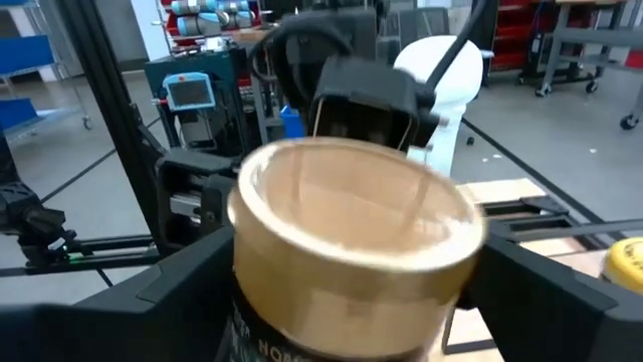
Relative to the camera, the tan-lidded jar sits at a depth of 9.8 centimeters.
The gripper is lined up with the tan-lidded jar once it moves 0.1 centimeters right and 0.8 centimeters up.
